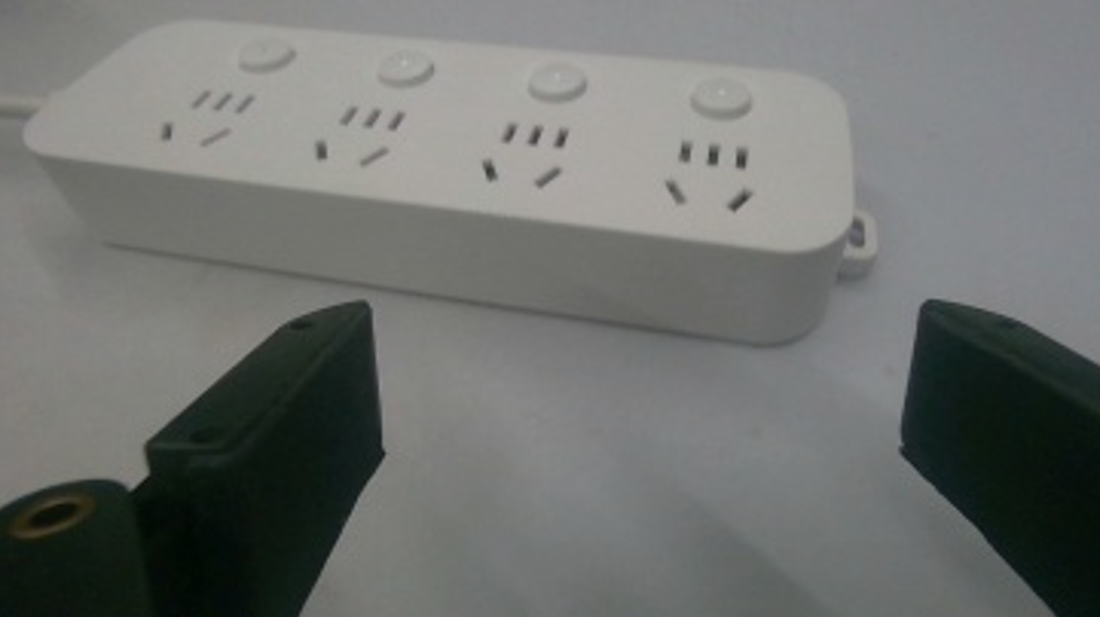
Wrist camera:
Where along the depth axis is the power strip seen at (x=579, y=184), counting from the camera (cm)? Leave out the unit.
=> 14.6
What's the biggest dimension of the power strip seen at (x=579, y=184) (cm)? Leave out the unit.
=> 21.8
